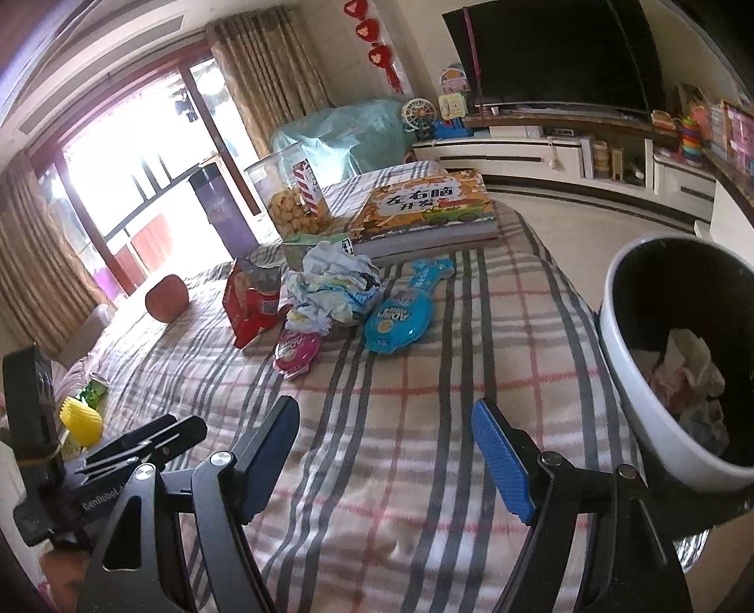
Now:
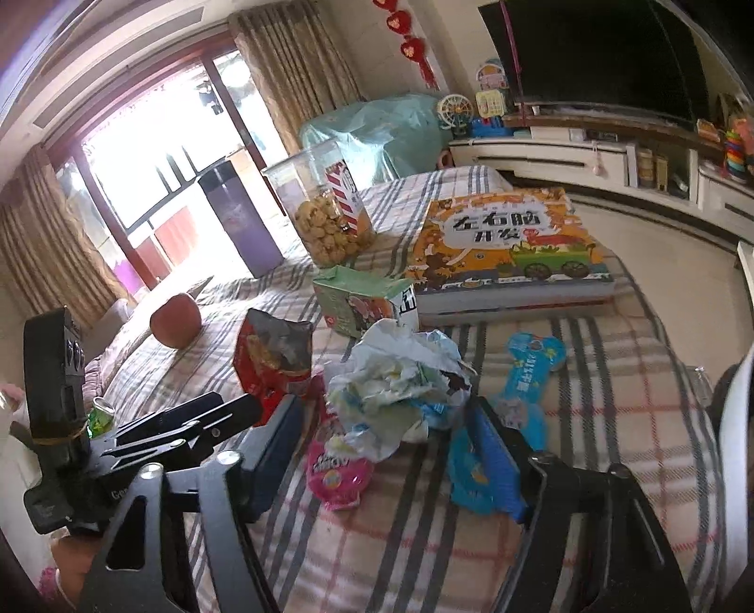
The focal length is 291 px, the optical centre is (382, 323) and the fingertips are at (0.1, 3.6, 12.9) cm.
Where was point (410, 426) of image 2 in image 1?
[339, 304]
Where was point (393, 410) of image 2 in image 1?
[328, 294]
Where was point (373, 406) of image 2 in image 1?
[314, 289]
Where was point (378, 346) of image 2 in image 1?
[318, 257]
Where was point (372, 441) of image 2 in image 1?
[314, 310]
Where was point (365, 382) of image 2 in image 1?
[310, 276]
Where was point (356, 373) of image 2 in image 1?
[305, 273]
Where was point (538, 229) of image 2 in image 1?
[449, 198]
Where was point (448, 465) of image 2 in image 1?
[364, 331]
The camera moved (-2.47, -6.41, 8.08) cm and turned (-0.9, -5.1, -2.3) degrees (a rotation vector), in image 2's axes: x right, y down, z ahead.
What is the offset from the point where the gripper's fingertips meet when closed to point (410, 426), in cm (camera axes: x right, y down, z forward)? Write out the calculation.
In image 1: (339, 304)
Lens distortion: small
With the camera's turn undone = (339, 304) rotated by (0.9, 5.1, 2.3) degrees = (366, 298)
Shift in y = 298 - 426 = -128 px
Pixels from centre = 298 - 323 = -25 px
Depth = (focal length * move down - pixels from centre * move ahead) / shift = (291 * (-6.41) - (-25) * 8.08) / (-128) = (-1865.31 - (-202)) / (-128) = -1663.31 / (-128) = 13.0 cm
Right of the camera: about 1.3 cm
Down from the camera: about 4.8 cm
From the fingertips = (right, down, depth) - fingertips = (1.3, 4.8, 13.0) - (0.1, 3.6, 12.9) = (1.2, 1.2, 0.1) cm
Between the fingers? maybe
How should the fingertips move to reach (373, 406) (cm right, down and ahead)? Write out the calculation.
In image 1: (314, 289)
Lens distortion: small
With the camera's turn undone = (314, 289) rotated by (0.9, 5.1, 2.3) degrees = (342, 283)
Shift in y = 283 - 406 = -123 px
Pixels from centre = 283 - 323 = -40 px
Depth = (focal length * move down - pixels from centre * move ahead) / shift = (291 * (-6.41) - (-40) * 8.08) / (-123) = (-1865.31 - (-323.2)) / (-123) = -1542.11 / (-123) = 12.5 cm
Right of the camera = (x - centre x) * depth / focal length = (373 - 382) * 12.5 / 291 = -0.4 cm
Down from the camera = (y - centre y) * depth / focal length = (406 - 323) * 12.5 / 291 = 3.6 cm
From the fingertips = (right, down, depth) - fingertips = (-0.4, 3.6, 12.5) - (0.1, 3.6, 12.9) = (-0.5, 0.0, -0.4) cm
Between the fingers? yes
